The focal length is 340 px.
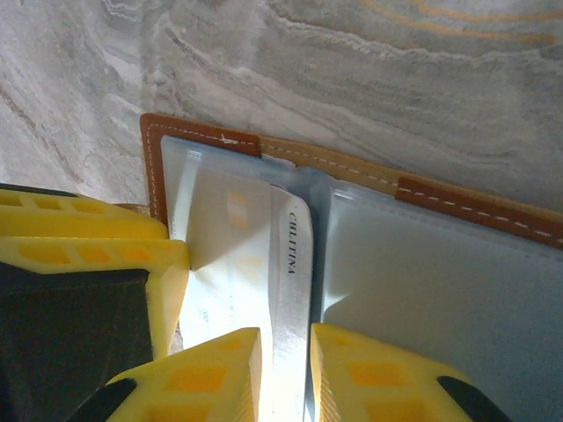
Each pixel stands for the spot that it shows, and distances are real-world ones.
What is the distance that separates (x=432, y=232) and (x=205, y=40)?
8.5cm

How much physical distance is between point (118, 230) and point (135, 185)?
0.036m

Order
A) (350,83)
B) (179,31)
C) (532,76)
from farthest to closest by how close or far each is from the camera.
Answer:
(179,31)
(350,83)
(532,76)

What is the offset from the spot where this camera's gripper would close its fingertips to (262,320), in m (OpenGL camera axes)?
(-0.007, 0.001, -0.015)

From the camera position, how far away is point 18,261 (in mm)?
77

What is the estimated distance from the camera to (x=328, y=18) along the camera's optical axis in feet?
0.257

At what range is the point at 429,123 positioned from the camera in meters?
0.073

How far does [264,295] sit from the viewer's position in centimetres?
10.4

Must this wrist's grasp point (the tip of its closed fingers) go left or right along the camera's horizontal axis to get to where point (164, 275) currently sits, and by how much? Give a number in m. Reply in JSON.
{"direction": "left", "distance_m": 0.035}

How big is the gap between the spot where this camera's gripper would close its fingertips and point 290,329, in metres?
0.007

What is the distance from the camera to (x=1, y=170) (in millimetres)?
279

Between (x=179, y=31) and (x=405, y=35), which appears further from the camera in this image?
(x=179, y=31)

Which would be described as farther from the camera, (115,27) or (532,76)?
(115,27)

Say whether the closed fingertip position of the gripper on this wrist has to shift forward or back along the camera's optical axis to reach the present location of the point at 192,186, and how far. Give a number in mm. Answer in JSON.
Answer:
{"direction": "forward", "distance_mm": 21}

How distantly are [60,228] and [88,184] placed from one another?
0.083 meters

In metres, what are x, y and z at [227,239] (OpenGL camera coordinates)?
(-0.018, -0.009, -0.109)

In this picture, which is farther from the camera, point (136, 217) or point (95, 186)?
point (95, 186)

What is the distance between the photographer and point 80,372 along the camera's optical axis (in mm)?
86

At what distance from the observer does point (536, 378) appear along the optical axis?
6.5 centimetres

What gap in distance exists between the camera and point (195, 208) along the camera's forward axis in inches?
4.60

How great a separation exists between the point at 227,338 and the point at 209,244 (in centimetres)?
4.1

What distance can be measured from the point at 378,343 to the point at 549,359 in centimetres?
3.1

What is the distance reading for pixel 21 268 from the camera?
2.97 inches

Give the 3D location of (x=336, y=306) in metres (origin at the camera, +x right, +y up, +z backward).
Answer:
(0.014, -0.024, -0.088)

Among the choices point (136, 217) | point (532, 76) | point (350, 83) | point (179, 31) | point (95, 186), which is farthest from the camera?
point (95, 186)

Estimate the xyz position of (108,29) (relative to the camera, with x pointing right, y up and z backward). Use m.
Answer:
(-0.067, 0.070, -0.130)

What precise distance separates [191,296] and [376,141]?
0.094m
